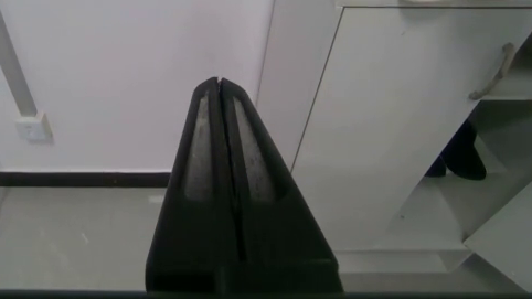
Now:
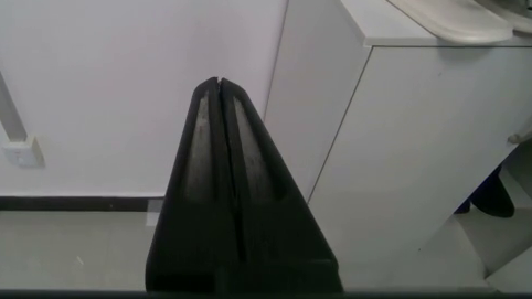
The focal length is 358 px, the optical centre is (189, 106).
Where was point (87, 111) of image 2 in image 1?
[94, 88]
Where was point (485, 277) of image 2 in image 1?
[462, 240]
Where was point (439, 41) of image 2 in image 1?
[400, 2]
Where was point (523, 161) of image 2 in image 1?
[495, 130]
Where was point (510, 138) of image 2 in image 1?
[470, 95]
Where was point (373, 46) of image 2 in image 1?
[344, 7]
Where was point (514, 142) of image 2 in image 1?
[475, 99]
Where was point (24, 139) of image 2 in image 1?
[35, 114]
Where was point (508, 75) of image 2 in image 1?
[462, 34]
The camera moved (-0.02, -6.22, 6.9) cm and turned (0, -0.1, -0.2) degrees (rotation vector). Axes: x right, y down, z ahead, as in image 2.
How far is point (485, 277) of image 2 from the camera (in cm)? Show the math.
In image 1: (462, 240)
Lens distortion: too large to triangulate
Estimated depth ~ 87.3 cm
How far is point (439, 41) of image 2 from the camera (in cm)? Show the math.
In image 1: (400, 2)
Lens distortion: too large to triangulate
Estimated depth ~ 38.4 cm
